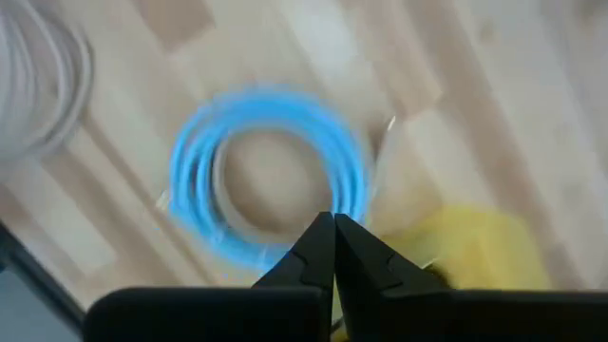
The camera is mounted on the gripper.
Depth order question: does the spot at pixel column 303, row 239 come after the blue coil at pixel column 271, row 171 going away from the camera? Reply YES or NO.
NO
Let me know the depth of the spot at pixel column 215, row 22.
Close to 23.6 cm.
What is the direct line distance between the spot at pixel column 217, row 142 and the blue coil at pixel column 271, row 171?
Approximately 5.0 cm.
